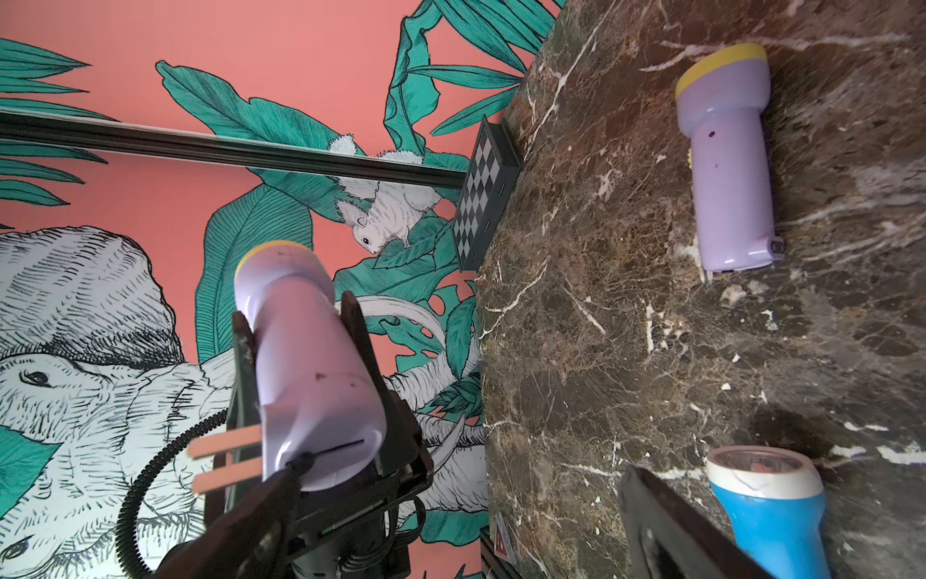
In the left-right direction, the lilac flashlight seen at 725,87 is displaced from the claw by 15.5 cm right.
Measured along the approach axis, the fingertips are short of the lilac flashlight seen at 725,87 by 16.2 cm.
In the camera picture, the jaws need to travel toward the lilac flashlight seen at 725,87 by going up.
